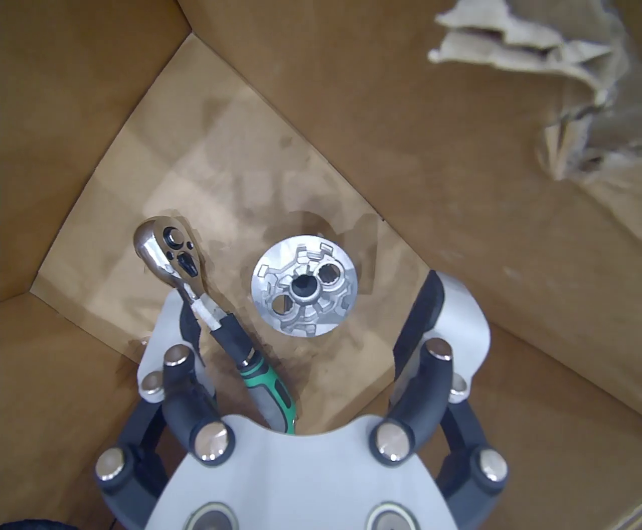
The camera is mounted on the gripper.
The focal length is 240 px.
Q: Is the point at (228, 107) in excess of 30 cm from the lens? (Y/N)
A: N
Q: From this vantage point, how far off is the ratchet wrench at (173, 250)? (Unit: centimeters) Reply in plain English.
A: The z-distance from the camera to the ratchet wrench at (173, 250) is 14.4 cm.
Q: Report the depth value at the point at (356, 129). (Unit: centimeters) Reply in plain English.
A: Looking through the camera, the point at (356, 129) is about 10.4 cm away.
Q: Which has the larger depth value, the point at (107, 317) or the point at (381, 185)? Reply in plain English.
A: Ranking the point at (107, 317) and the point at (381, 185) by depth, the farther comes out as the point at (107, 317).
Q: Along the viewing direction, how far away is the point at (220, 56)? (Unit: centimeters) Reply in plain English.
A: The image puts the point at (220, 56) at a depth of 14.2 cm.
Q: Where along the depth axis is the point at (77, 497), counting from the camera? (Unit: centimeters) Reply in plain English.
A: The distance from the camera to the point at (77, 497) is 11.1 cm.
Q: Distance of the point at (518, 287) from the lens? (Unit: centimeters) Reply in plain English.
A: The estimated depth of the point at (518, 287) from the camera is 11.0 cm.
